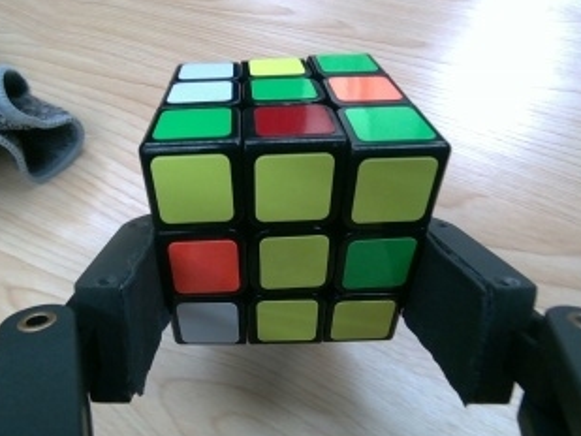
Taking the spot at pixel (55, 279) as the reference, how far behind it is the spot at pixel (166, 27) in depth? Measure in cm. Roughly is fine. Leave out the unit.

10

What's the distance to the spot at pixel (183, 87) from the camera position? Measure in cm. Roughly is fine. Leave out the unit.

9

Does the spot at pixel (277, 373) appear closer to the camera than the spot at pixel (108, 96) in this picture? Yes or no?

Yes.

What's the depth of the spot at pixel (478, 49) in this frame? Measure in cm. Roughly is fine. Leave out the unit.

24

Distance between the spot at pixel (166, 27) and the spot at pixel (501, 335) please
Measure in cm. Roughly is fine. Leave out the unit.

26

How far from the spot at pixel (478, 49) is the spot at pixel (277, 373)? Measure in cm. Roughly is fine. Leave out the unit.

21

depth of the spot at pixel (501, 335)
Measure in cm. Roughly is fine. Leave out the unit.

7

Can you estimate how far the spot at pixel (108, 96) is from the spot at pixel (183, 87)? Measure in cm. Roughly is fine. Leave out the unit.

15

